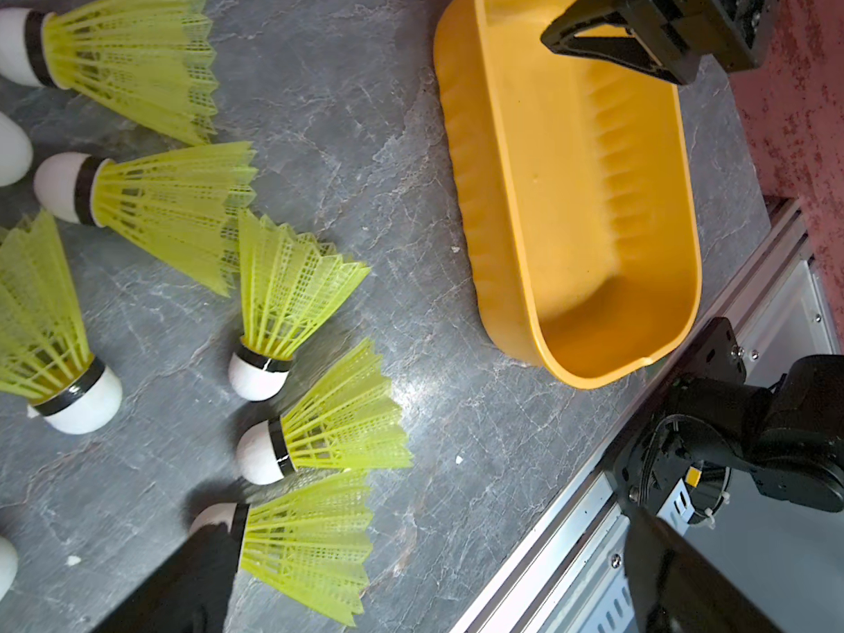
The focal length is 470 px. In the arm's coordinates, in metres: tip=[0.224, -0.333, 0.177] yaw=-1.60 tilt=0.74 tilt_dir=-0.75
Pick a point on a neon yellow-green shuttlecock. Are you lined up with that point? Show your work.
Neon yellow-green shuttlecock: pixel (170, 200)
Going straight down, the gripper lands at: (260, 404)
Gap right in the picture: about -0.044 m
Gap up in the picture: about 0.086 m
Picture right, in the arm's axes = (cos(yaw), sin(yaw)) = (cos(-1.60), sin(-1.60)) = (-0.029, -1.000)
Picture up, in the arm's axes = (-sin(yaw), cos(yaw)) = (1.000, -0.029)
Move = gap right * picture right + gap up * picture up = -0.044 * (-0.029, -1.000) + 0.086 * (1.000, -0.029) = (0.087, 0.042) m
Goal = tip + move = (0.224, -0.333) + (0.087, 0.042) = (0.311, -0.291) m
Distance to move = sqrt(0.087^2 + 0.042^2) = 0.097 m
Lined up (within 0.02 m)? 0.097 >= 0.02, so no
